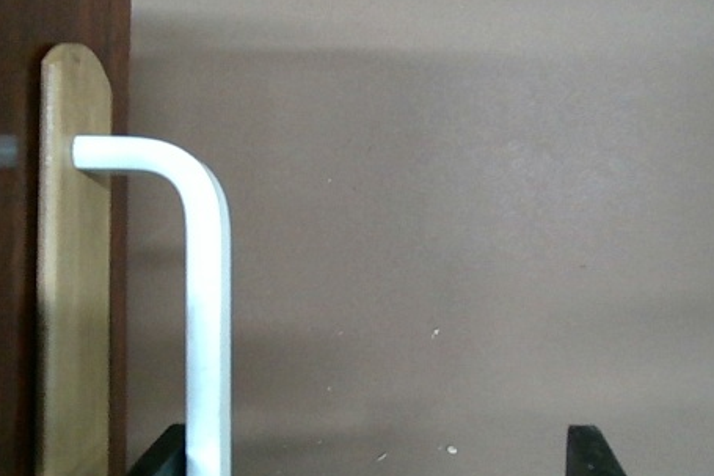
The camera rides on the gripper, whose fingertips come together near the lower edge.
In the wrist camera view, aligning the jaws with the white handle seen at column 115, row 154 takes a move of 5.9 cm left and 8.1 cm up.
